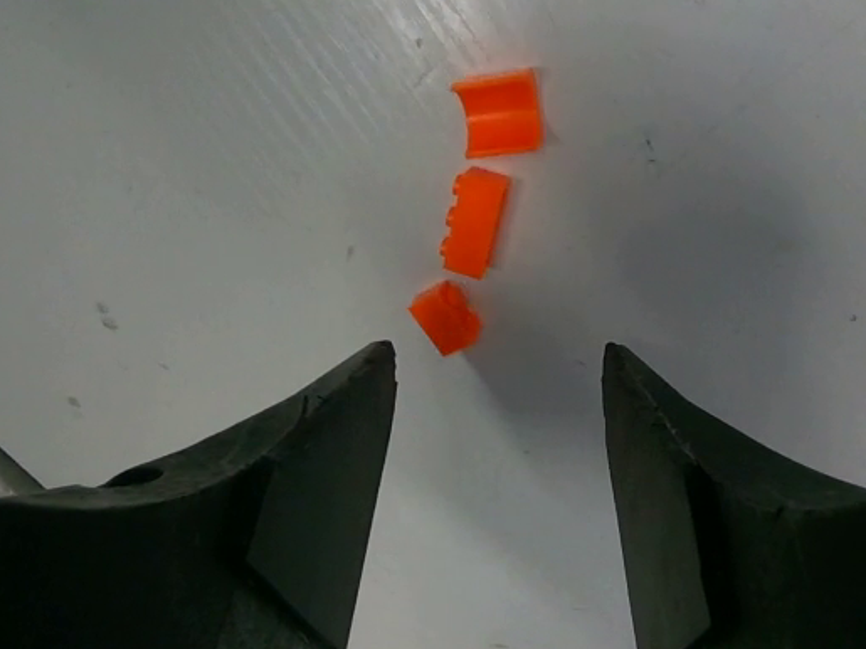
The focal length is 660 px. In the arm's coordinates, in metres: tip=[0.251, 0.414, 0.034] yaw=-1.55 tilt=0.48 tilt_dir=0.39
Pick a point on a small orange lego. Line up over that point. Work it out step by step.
Small orange lego: at (441, 310)
Spot straight below the gripper: (513, 319)
Error right in the picture ≈ -0.017 m
Error up in the picture ≈ 0.003 m
Picture right, in the arm's axes = (cos(yaw), sin(yaw)) = (cos(-1.55), sin(-1.55)) = (0.021, -1.000)
Picture up, in the arm's axes = (-sin(yaw), cos(yaw)) = (1.000, 0.021)
Move = error right × picture right + error up × picture up = -0.017 × (0.021, -1.000) + 0.003 × (1.000, 0.021) = (0.003, 0.017) m
Target = tip + move = (0.251, 0.414) + (0.003, 0.017) = (0.254, 0.431) m
Length of the move = √(0.003² + 0.017²) = 0.017 m
Lined up before the move (within 0.02 m)? 0.017 < 0.02, so yes
